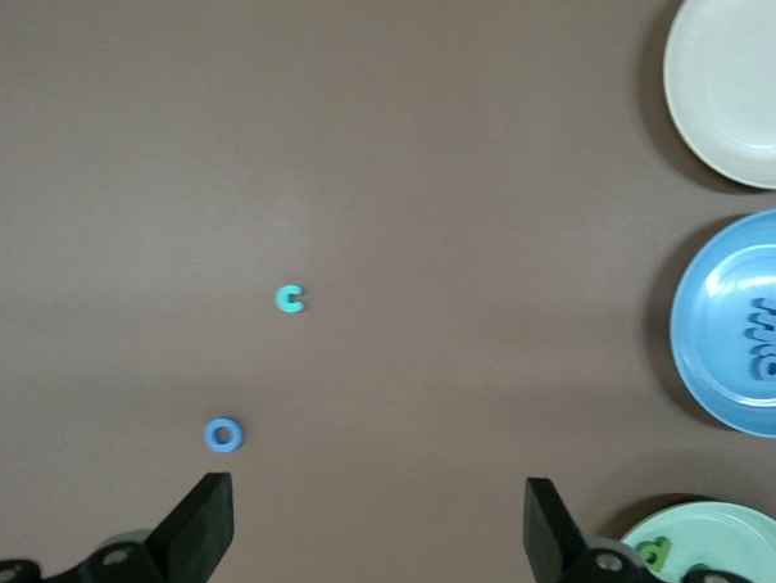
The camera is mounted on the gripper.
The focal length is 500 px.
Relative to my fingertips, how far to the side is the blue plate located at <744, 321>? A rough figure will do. About 12 in right.
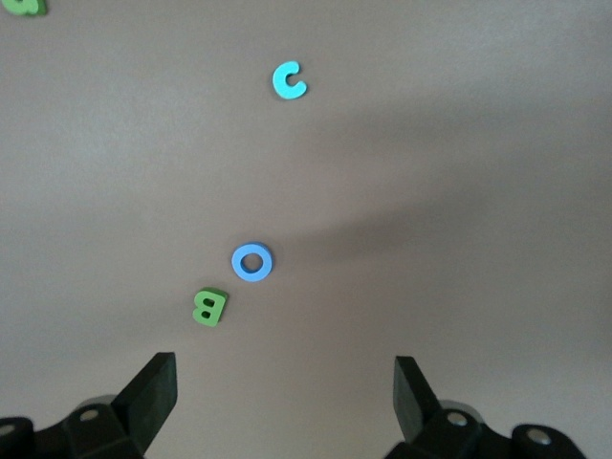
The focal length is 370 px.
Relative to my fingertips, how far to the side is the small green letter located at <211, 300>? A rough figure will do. About 3 in left.
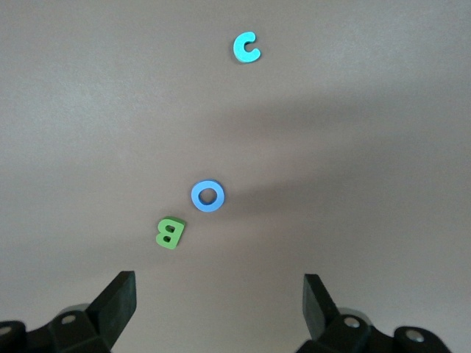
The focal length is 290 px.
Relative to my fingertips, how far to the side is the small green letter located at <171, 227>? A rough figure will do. About 2 in left.
